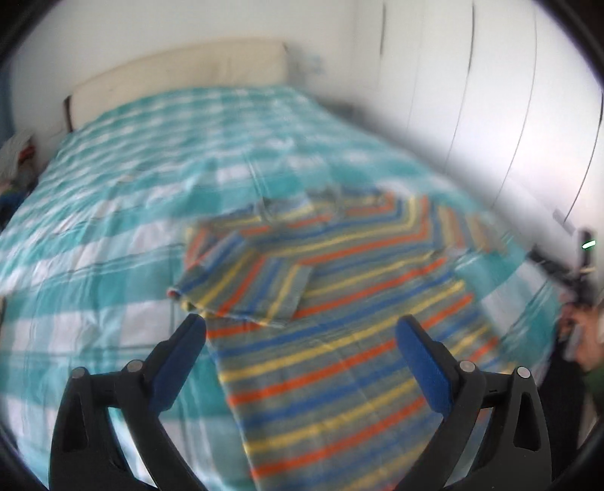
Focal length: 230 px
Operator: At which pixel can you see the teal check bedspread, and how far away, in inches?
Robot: (113,189), 18.9in
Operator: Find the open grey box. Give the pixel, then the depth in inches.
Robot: open grey box not visible
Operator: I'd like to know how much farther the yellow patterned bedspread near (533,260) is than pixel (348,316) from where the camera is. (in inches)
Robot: not in the image
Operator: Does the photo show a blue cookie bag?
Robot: no
